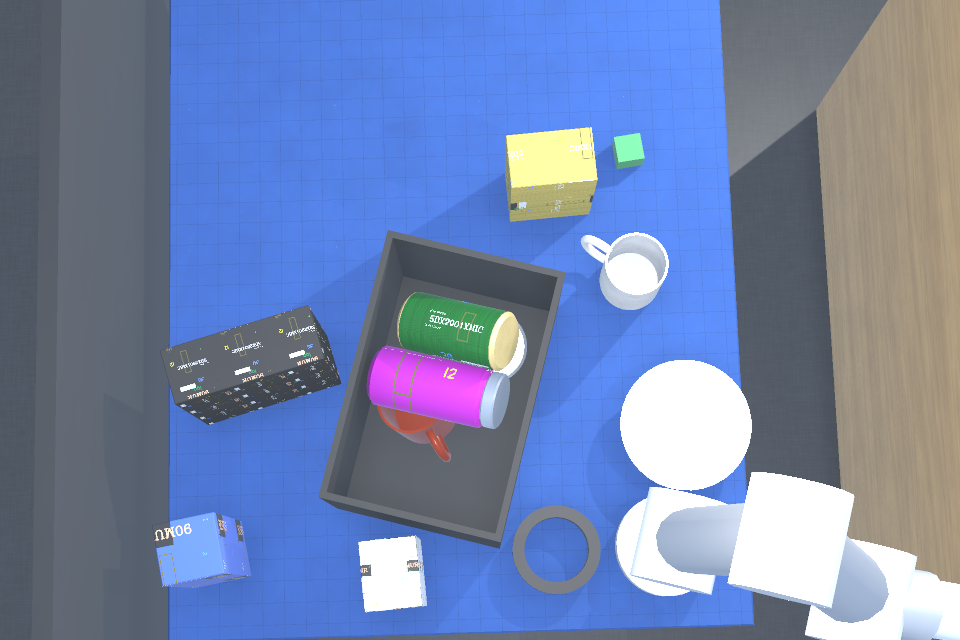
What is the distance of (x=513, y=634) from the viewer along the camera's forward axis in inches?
109.96

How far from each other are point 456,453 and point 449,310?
0.827 feet

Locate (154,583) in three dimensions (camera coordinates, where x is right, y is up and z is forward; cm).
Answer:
(-40.5, -32.8, 205.8)

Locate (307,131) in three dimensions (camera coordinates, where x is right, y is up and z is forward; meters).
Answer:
(-0.215, 0.234, 2.059)

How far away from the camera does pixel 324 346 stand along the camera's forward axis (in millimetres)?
1881

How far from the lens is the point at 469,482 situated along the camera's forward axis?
198.1 centimetres

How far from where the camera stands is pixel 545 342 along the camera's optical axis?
5.870ft

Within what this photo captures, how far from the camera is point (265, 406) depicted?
1.994 meters

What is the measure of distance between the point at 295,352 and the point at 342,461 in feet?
0.460

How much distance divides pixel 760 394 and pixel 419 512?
1.048m

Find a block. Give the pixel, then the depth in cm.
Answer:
[628, 151], 201.8 cm

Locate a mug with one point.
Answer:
(629, 268)

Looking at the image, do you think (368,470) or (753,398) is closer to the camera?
(368,470)

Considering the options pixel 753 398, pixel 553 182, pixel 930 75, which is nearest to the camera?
pixel 553 182

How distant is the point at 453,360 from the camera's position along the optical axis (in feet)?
5.961

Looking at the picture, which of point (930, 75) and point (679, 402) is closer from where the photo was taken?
point (679, 402)

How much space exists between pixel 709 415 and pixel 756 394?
89.0cm

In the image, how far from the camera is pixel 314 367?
6.012 feet

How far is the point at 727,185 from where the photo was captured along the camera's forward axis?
6.702 feet
